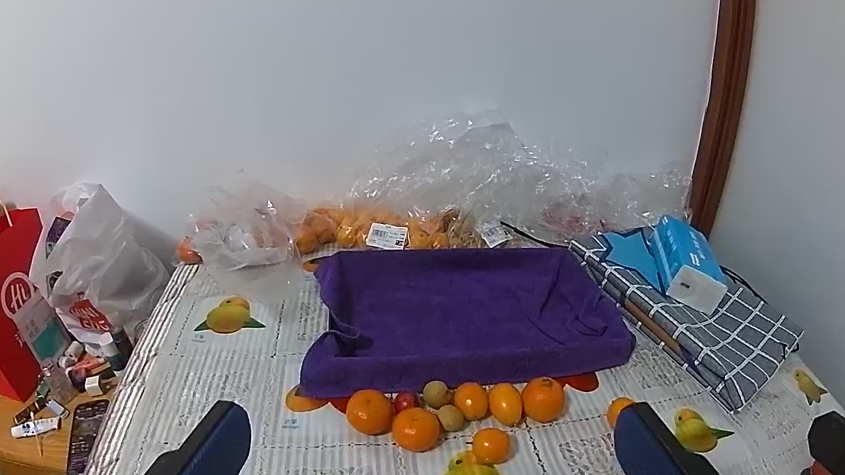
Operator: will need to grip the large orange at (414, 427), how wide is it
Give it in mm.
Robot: Around 42 millimetres
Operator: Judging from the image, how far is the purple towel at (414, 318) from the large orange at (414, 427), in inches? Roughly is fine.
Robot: Around 7 inches
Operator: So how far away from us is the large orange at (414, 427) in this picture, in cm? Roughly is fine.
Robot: Around 35 centimetres
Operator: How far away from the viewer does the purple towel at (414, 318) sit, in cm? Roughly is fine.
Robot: Around 51 centimetres
